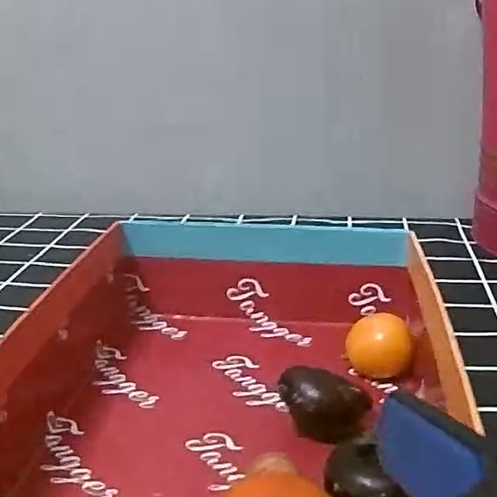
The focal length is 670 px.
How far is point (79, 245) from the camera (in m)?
0.537
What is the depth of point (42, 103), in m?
0.639
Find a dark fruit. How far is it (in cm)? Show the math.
Position in the image: (326, 406)
Opposite edges: (303, 437), (334, 373)
Size in pixels = √((334 − 303)² + (437 − 373)²) = 71 px
True size ≈ 3.0 cm
Distance from the camera = focal length × true size / size in pixels = 670 × 3.0 / 71 = 28.3 cm
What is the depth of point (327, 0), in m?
0.547
